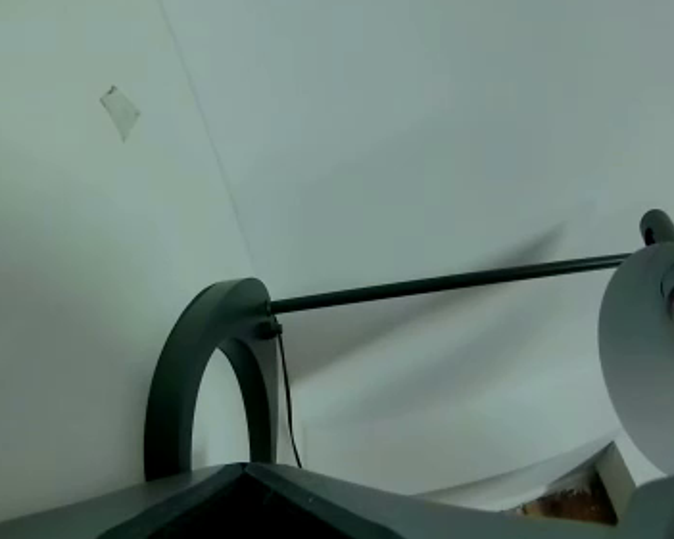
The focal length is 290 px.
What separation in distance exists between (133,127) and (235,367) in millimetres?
144

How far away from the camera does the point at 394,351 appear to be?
0.402 metres

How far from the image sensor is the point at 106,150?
8.4 centimetres

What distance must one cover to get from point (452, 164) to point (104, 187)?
29.7 centimetres

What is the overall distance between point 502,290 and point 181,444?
411 mm

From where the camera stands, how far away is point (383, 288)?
214mm

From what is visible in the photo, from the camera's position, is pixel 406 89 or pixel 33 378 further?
pixel 406 89

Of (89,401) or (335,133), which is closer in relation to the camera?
(89,401)

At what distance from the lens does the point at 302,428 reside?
458mm

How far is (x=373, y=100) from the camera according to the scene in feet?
0.830

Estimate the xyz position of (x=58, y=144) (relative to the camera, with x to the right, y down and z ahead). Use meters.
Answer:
(-0.079, -0.044, 0.060)

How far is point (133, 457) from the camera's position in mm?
61

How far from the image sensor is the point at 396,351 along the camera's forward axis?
40.2 centimetres

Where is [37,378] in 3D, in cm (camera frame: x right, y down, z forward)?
(-6.6, 2.3, 3.8)

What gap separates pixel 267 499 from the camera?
0.231 ft

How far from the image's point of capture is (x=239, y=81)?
0.221 meters

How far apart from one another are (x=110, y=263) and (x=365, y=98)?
9.81 inches

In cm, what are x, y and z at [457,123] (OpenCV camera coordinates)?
(11.8, -13.7, 27.6)

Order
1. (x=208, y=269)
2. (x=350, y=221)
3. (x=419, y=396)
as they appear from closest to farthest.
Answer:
(x=208, y=269) → (x=350, y=221) → (x=419, y=396)

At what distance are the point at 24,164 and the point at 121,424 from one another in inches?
3.23

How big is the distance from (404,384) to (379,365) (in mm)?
68

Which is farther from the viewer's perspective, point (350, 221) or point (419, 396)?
point (419, 396)

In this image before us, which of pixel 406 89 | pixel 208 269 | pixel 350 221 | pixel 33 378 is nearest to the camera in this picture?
pixel 33 378
